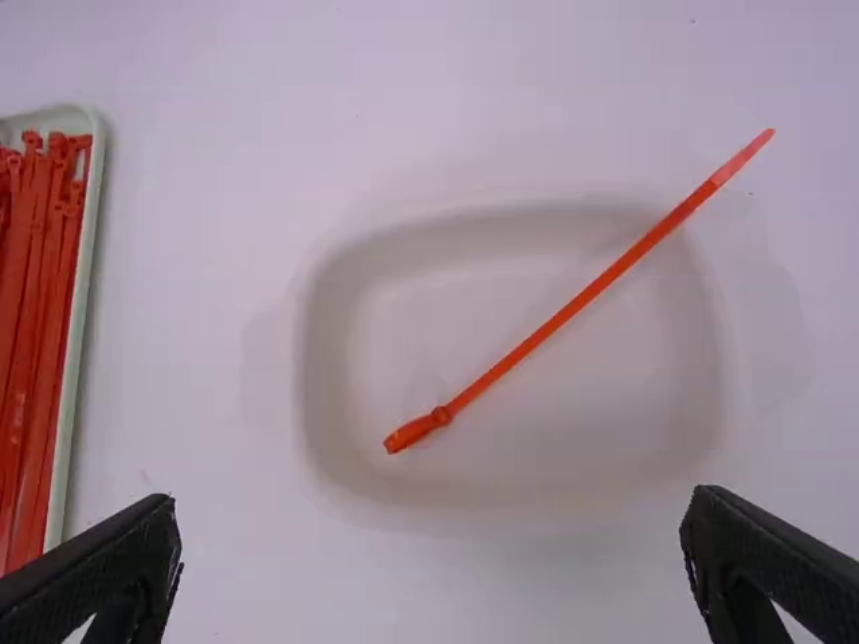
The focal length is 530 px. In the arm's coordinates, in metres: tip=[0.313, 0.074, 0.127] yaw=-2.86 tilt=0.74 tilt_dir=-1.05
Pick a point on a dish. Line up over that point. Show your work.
Dish: pixel (316, 349)
Spot straight below the gripper: (508, 487)
Gap right in the picture ≈ -0.087 m
Gap up in the picture ≈ 0.065 m
Picture right, in the arm's axes = (cos(yaw), sin(yaw)) = (cos(-2.86), sin(-2.86)) = (-0.961, -0.278)
Picture up, in the arm's axes = (-sin(yaw), cos(yaw)) = (0.278, -0.961)
Move = gap right × picture right + gap up × picture up = -0.087 × (-0.961, -0.278) + 0.065 × (0.278, -0.961) = (0.102, -0.038) m
Target = tip + move = (0.313, 0.074) + (0.102, -0.038) = (0.415, 0.036) m
Distance to move = √(0.102² + (-0.038)²) = 0.109 m
Already lined up (within 0.02 m)? 0.109 ≥ 0.02, so no
